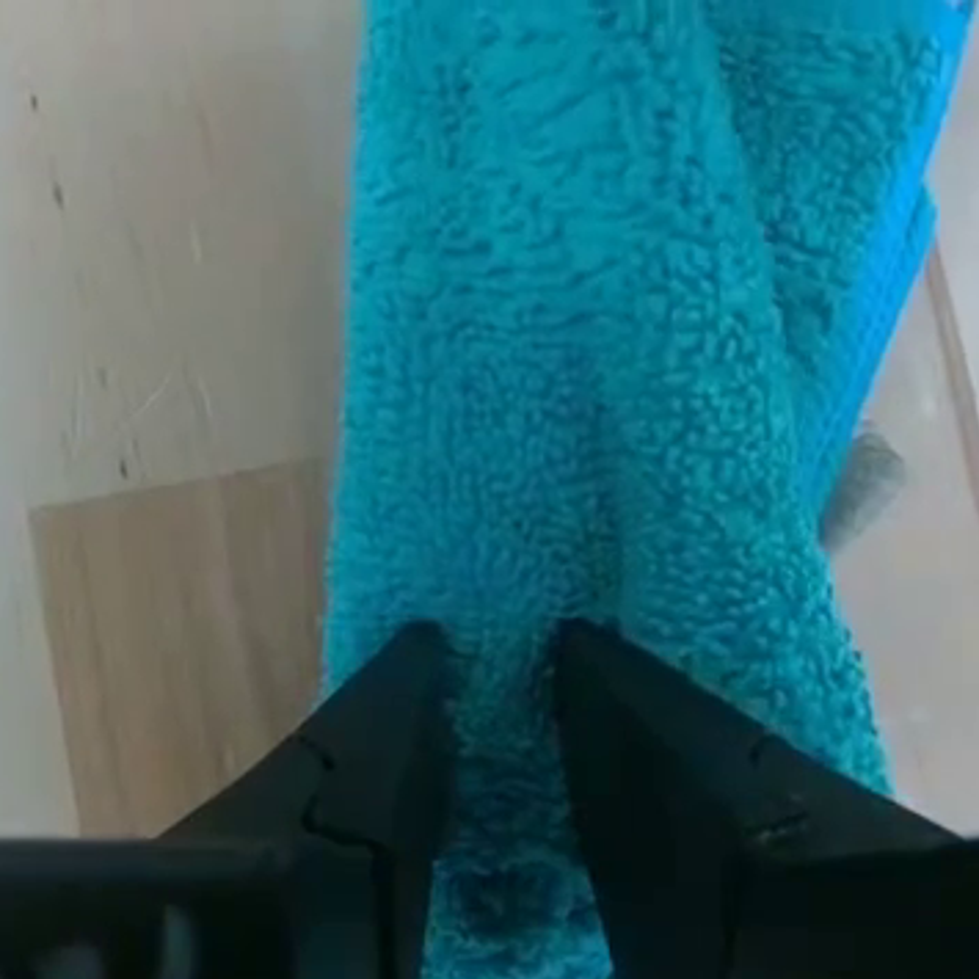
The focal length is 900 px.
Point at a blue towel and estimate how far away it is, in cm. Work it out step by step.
Location: (641, 230)
Endpoints: (337, 472), (822, 503)
Size in pixels = sqrt((822 - 337)^2 + (503 - 472)^2) = 486 px
Real size: about 5.9 cm
Depth = focal length * real size / size in pixels = 900 * 5.9 / 486 = 10.9 cm
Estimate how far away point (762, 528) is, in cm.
10.2
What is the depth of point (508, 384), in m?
0.104
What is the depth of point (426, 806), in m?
0.086
